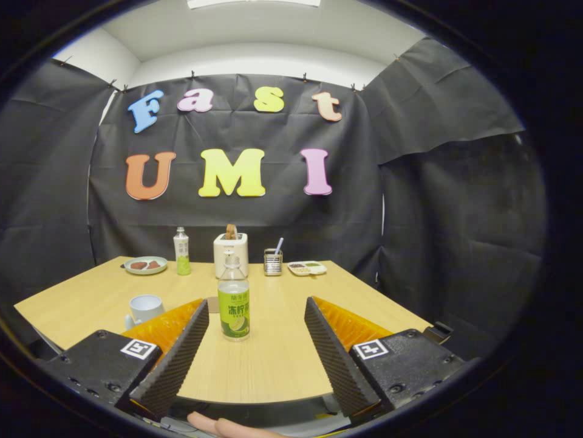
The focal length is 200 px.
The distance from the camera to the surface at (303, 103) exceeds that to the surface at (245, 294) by 29 inches.
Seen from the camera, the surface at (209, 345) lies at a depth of 11 inches.
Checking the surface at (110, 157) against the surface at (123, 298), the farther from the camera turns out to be the surface at (110, 157).
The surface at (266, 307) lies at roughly 19 inches from the camera.
